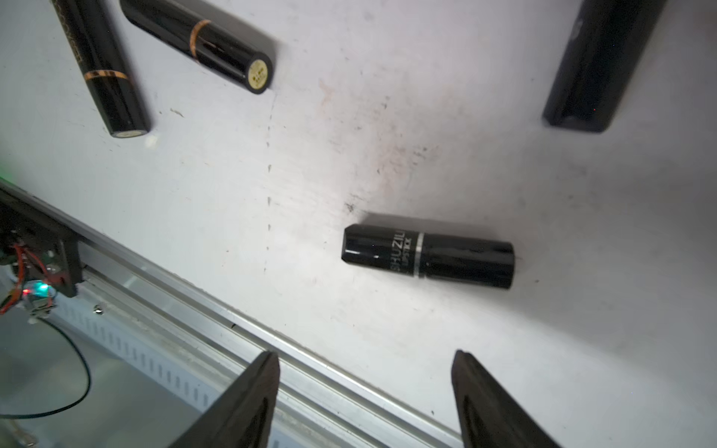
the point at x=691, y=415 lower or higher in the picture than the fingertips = Lower
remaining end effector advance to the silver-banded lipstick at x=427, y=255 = 31 mm
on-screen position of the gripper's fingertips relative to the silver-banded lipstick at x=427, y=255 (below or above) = Below
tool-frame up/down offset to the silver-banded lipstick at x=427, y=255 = Up: 26 mm
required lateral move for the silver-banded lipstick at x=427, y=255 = Right
